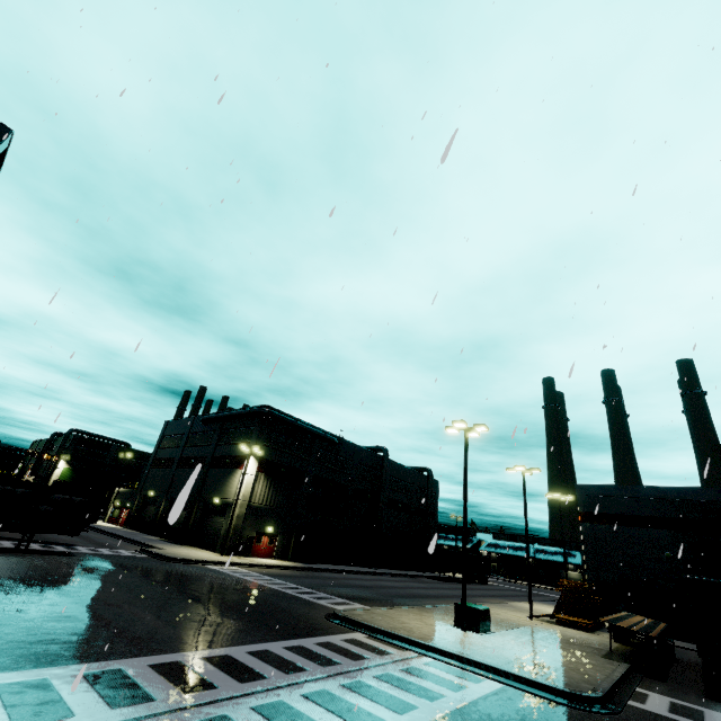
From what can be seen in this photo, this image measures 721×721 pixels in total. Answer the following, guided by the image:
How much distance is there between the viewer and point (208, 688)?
25.8 feet

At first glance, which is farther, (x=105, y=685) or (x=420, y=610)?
(x=420, y=610)

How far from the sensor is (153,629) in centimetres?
1112

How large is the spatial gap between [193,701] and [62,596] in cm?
956

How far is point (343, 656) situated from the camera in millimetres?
11461

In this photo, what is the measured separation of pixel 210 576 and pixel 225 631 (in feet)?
40.8

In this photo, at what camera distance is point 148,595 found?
15.2 metres

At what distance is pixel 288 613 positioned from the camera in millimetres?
16062

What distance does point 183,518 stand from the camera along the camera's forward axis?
41344 millimetres

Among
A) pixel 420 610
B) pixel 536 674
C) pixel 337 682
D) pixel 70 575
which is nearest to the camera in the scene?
pixel 337 682

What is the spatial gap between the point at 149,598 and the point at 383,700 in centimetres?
1104

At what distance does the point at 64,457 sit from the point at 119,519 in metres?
40.6

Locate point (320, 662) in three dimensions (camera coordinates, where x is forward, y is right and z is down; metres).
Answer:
(10.54, -1.17, 8.84)

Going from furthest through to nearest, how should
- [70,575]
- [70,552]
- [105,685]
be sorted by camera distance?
[70,552] > [70,575] > [105,685]

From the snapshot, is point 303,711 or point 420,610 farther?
point 420,610

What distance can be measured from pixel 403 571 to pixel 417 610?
3445 centimetres

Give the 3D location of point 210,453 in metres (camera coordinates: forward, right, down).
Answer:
(42.78, -17.85, 11.03)

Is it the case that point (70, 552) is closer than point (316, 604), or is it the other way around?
point (316, 604)

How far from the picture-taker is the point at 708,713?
457 inches

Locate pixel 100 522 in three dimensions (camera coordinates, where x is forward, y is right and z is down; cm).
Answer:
(5238, -3773, 2349)

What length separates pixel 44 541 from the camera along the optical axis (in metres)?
26.1

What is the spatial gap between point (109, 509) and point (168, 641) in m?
55.5

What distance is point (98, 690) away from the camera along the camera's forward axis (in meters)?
7.09
